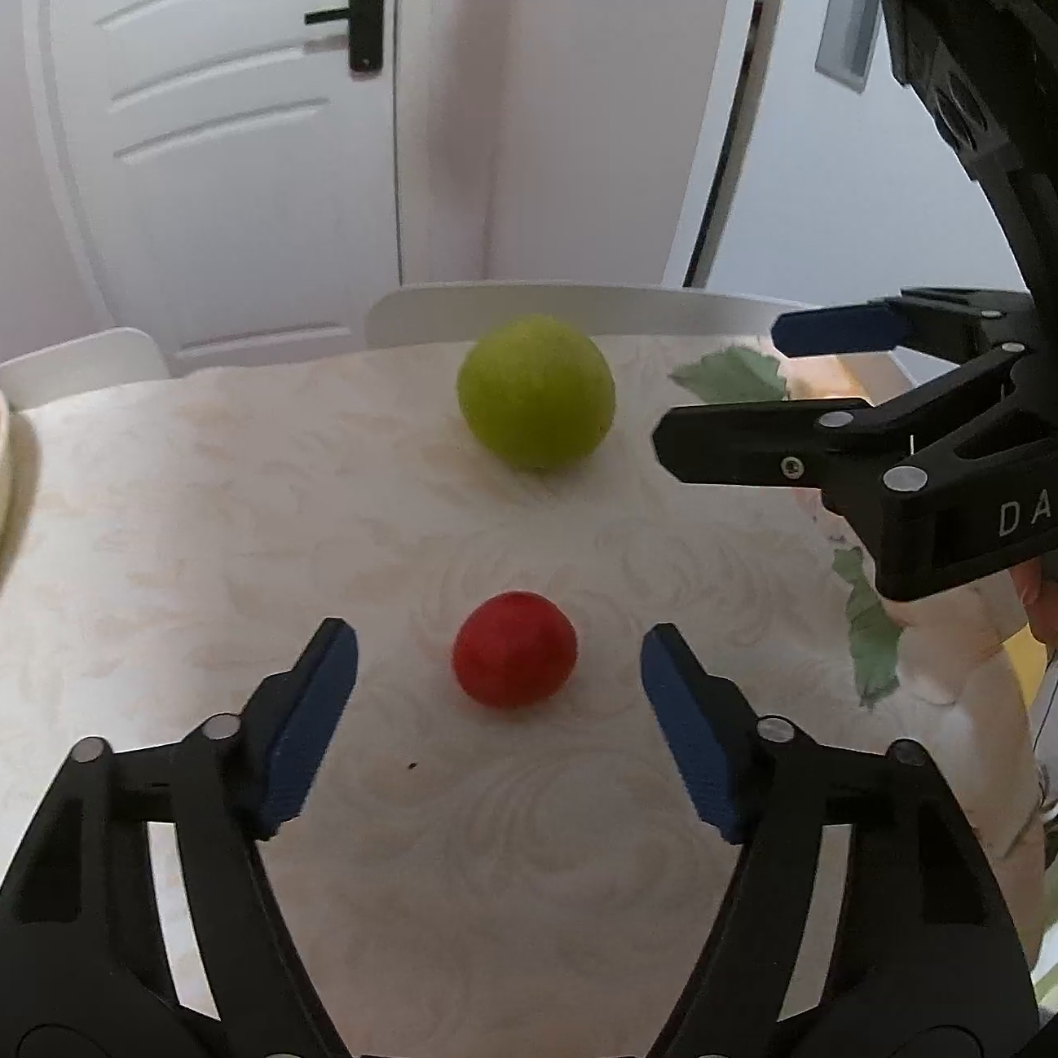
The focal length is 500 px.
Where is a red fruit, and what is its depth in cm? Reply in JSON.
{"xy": [515, 650], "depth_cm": 11.9}
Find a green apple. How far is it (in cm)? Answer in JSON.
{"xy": [535, 394], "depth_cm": 15.4}
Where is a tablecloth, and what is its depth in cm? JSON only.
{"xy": [196, 571], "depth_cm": 14.8}
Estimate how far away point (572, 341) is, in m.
0.16
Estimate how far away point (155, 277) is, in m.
0.88
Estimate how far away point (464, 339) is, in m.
0.22
